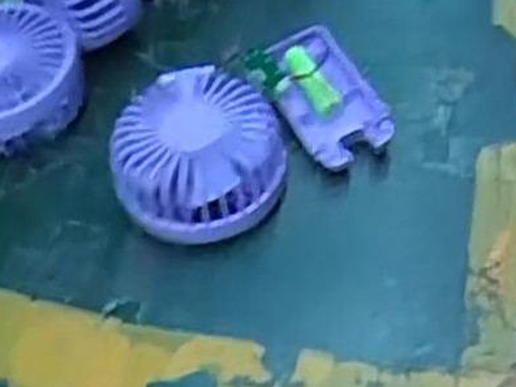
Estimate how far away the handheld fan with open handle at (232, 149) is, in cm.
46.3
